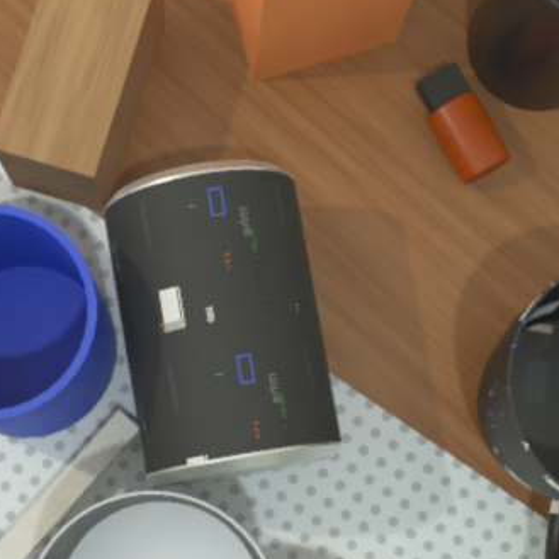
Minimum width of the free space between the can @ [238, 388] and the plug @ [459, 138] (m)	0.071 metres
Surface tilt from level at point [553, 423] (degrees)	0 degrees
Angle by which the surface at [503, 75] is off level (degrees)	90 degrees
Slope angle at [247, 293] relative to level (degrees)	15 degrees
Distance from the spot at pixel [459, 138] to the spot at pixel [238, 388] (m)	0.153 metres
